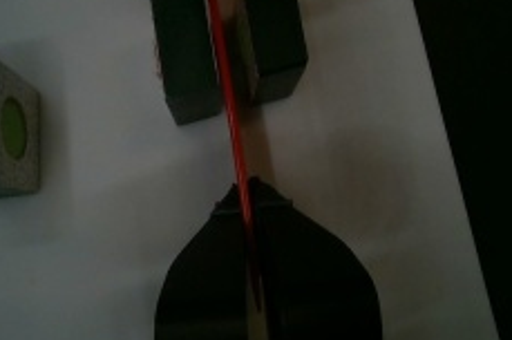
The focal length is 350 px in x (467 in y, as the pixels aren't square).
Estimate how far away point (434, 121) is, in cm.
13.3
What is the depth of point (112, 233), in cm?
12.8
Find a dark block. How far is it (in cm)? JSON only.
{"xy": [177, 7], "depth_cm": 10.7}
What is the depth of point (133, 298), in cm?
12.7
